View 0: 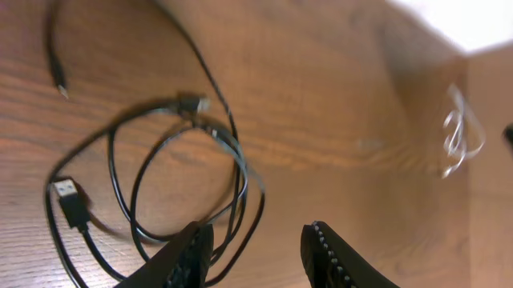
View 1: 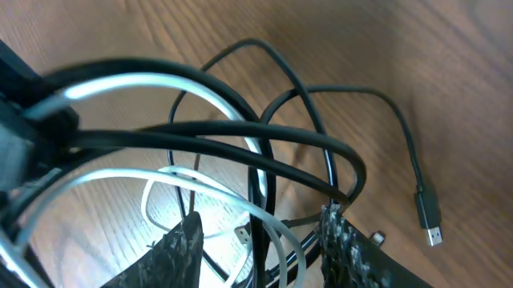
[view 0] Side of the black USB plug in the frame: left.
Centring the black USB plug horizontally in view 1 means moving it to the left.
